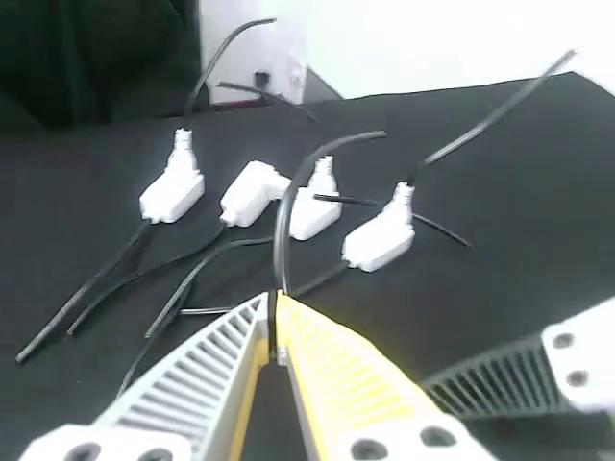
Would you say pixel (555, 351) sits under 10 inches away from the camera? yep
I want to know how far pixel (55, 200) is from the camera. 13.5 inches
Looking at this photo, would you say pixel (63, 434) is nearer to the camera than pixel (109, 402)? yep
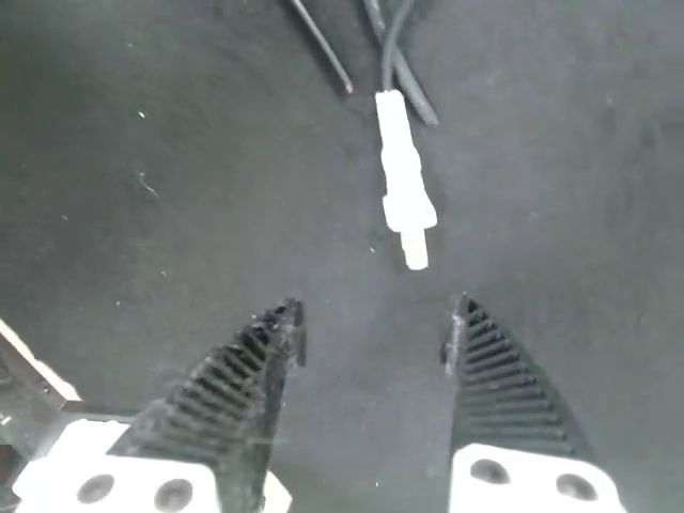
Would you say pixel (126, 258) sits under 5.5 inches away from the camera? nope
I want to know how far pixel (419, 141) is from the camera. 6.1 inches
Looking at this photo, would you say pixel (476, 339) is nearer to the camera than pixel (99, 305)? yep
